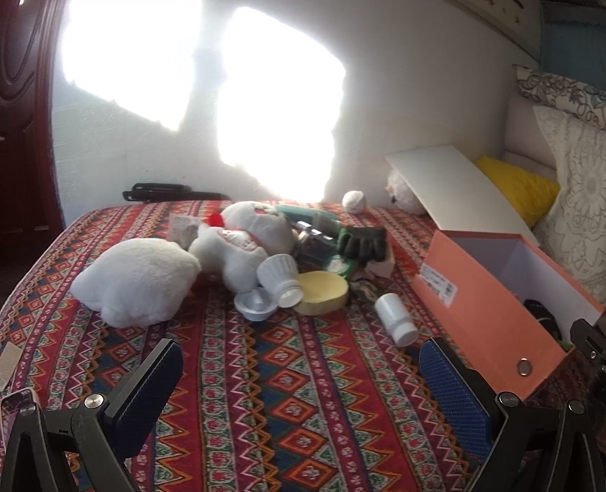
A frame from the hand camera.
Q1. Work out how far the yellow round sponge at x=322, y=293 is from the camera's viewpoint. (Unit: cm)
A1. 36.1 cm

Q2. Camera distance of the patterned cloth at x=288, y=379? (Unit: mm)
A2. 254 mm

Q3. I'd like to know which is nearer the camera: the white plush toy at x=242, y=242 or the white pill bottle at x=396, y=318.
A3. The white pill bottle

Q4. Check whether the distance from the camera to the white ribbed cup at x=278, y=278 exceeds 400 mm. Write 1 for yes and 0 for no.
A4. 0

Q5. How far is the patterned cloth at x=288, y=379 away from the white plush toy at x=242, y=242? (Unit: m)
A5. 0.223 m

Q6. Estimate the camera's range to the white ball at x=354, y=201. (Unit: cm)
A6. 68.3 cm

